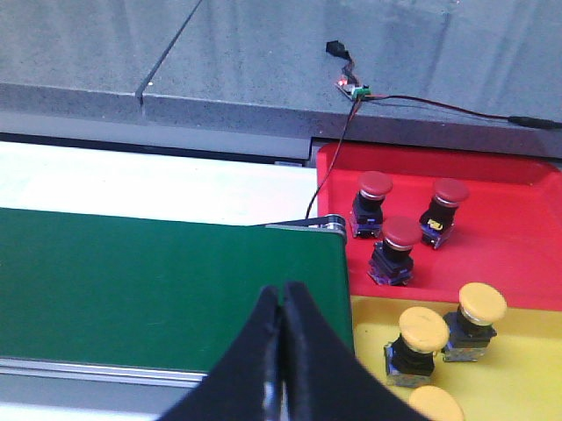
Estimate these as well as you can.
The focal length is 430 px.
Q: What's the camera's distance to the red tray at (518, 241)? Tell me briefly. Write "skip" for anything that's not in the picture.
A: Depth: 517 millimetres.
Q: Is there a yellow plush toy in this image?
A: No.
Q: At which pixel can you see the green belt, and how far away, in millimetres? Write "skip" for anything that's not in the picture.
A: (168, 290), 354 millimetres
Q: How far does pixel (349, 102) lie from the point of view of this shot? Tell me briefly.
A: Roughly 559 millimetres.
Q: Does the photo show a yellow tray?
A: Yes.
